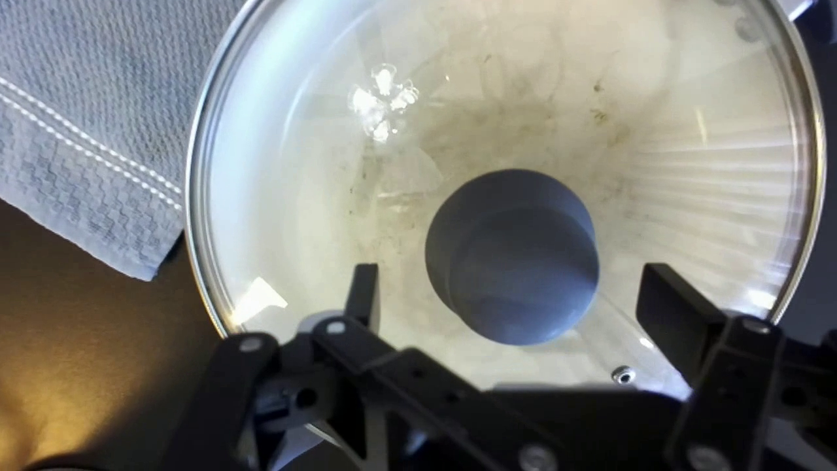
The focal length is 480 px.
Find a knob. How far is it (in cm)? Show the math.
Location: (516, 261)
Opposite edges: (453, 192), (579, 318)
Apparent size = √((579 − 453)² + (318 − 192)²) = 178 px
Physical size ≈ 6.4 cm
Depth = focal length × physical size ÷ apparent size = 480 × 6.4 ÷ 178 = 17.3 cm
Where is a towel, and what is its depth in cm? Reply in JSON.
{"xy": [123, 91], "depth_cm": 25.8}
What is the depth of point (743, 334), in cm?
11.3
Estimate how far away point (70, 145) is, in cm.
26.9
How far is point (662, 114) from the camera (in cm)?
26.0
